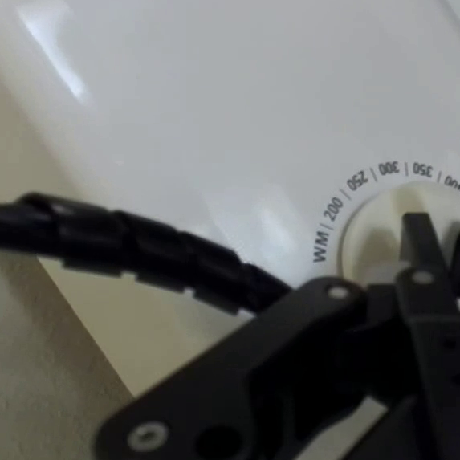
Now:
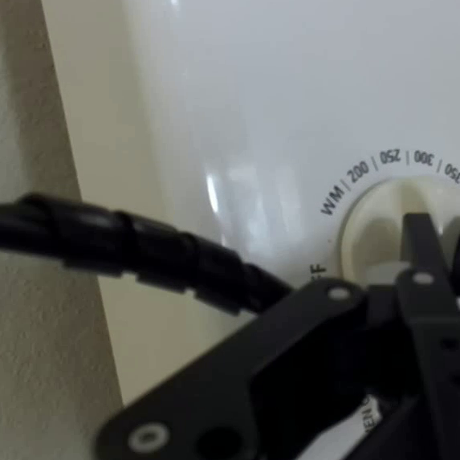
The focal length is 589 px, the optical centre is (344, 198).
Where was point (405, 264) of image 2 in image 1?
on the gripper
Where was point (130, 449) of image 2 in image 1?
on the gripper
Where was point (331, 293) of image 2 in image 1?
on the gripper
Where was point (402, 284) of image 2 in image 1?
on the gripper
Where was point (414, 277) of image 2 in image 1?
on the gripper
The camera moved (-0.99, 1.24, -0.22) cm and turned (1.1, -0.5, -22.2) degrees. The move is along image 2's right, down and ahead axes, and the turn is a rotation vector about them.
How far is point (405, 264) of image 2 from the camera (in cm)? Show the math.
Same point in image 1: it moves with the camera, so can't triangulate
Estimated depth ≈ 14.2 cm
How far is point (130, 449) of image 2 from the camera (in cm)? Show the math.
Same point in image 1: it moves with the camera, so can't triangulate
Estimated depth ≈ 8.1 cm
